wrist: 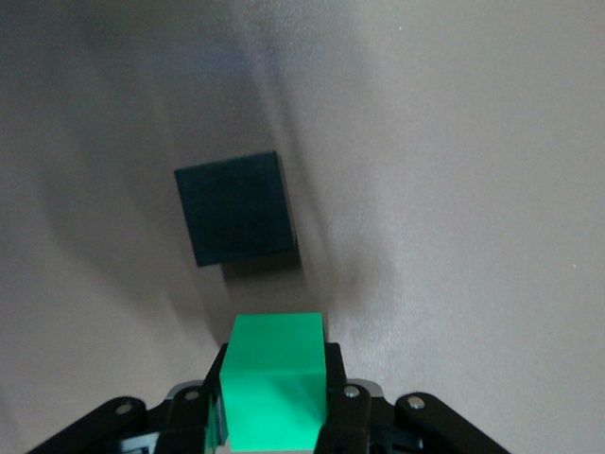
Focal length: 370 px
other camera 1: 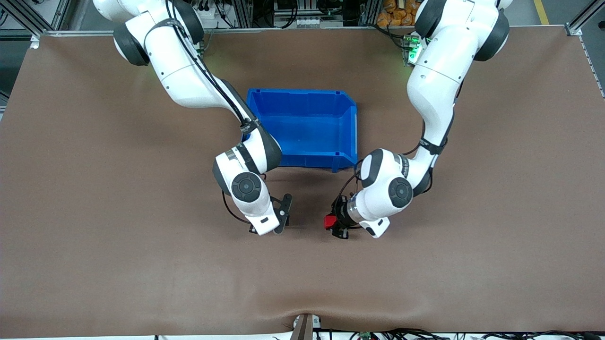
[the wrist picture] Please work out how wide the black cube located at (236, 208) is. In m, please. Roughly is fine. From the image, the width of the black cube located at (236, 208) is estimated at 0.03 m.
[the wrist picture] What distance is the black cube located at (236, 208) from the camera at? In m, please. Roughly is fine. Seen from the camera, the black cube located at (236, 208) lies at a depth of 0.11 m.
